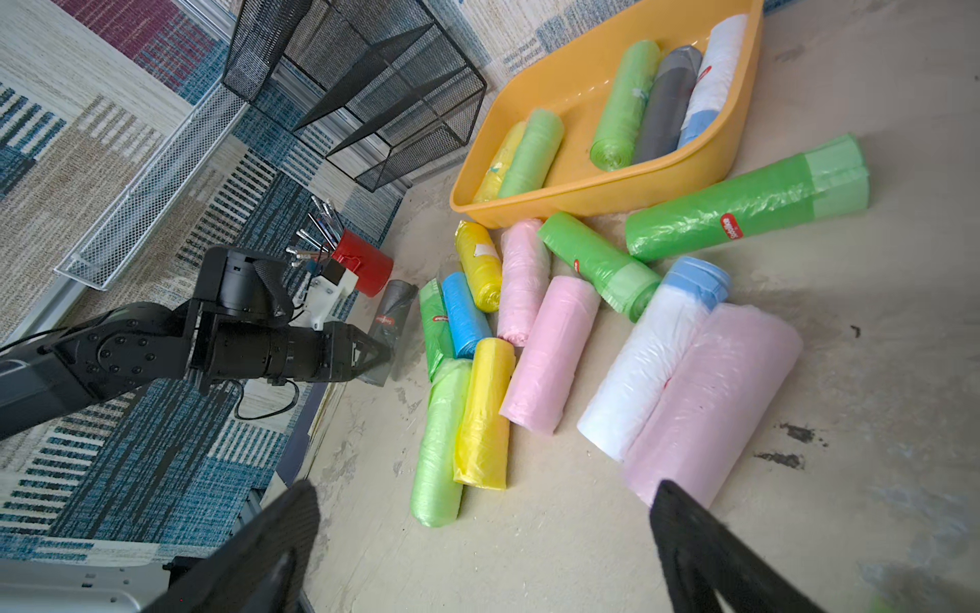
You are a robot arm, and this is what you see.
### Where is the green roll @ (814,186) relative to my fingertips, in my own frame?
right: 21.5cm; up: 5.2cm; forward: 17.3cm

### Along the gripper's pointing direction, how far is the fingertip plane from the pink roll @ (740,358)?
10.8cm

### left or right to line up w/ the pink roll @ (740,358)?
right

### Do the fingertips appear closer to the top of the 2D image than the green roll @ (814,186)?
no

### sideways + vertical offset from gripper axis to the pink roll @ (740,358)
right: 15.1cm; down: 3.1cm

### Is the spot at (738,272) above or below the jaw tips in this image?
above

